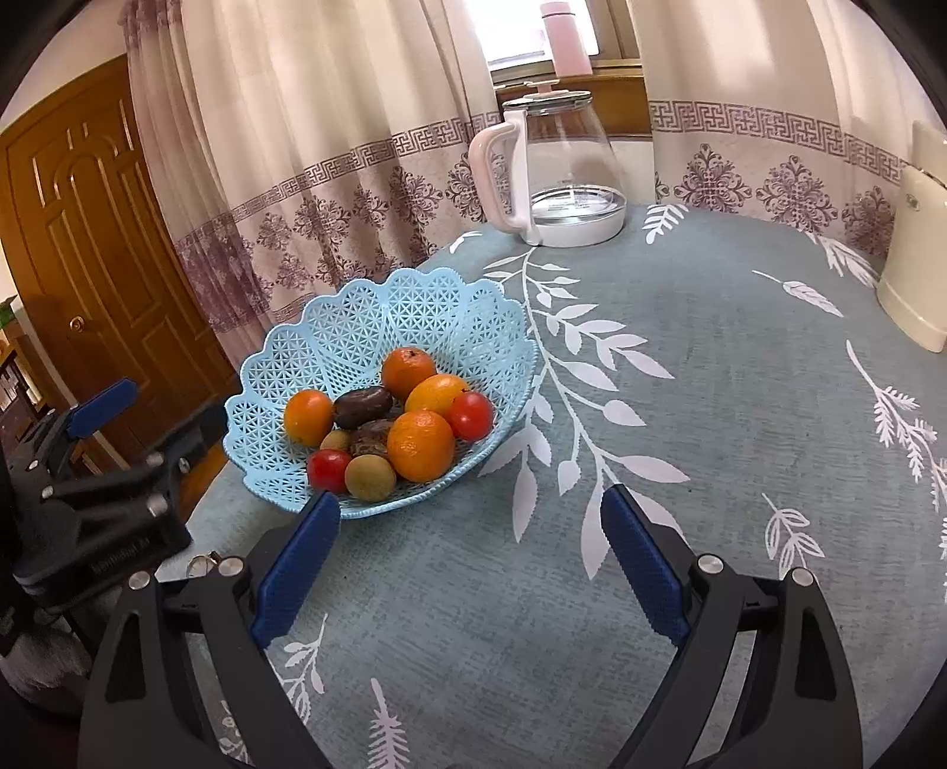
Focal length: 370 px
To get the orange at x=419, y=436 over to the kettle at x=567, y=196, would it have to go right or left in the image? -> Right
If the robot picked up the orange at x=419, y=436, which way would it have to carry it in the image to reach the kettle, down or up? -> Up
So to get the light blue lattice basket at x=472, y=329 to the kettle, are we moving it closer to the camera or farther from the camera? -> Farther
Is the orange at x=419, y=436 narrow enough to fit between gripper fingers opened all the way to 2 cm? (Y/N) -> N
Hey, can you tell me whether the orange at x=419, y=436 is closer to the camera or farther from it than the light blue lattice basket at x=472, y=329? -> Closer
